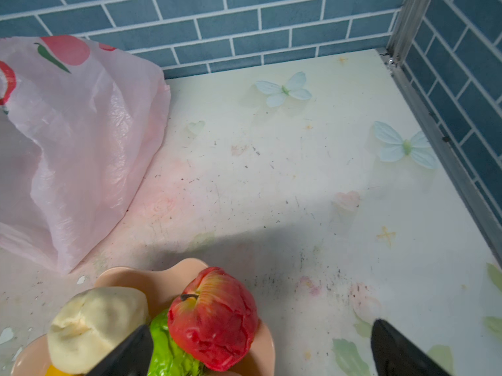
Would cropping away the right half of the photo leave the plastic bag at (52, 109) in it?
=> yes
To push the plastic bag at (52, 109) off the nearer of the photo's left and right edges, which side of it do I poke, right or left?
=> right
